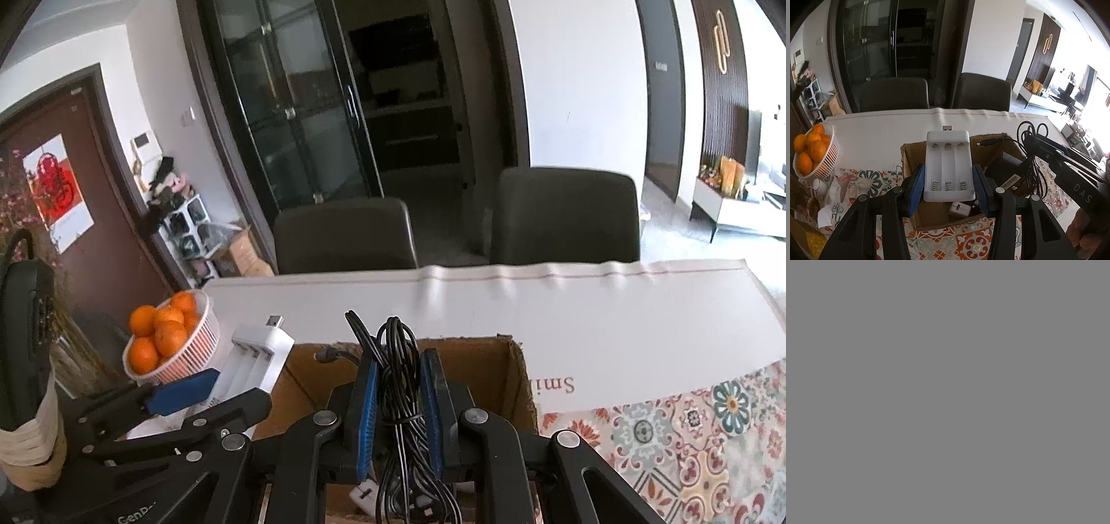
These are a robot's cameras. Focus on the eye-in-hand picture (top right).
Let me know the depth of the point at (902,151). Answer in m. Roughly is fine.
0.20

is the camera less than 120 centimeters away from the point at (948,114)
yes

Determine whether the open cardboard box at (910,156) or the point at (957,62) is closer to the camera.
open cardboard box at (910,156)

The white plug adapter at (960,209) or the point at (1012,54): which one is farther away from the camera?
point at (1012,54)

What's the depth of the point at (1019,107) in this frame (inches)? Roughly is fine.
88

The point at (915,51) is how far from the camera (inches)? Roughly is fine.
92

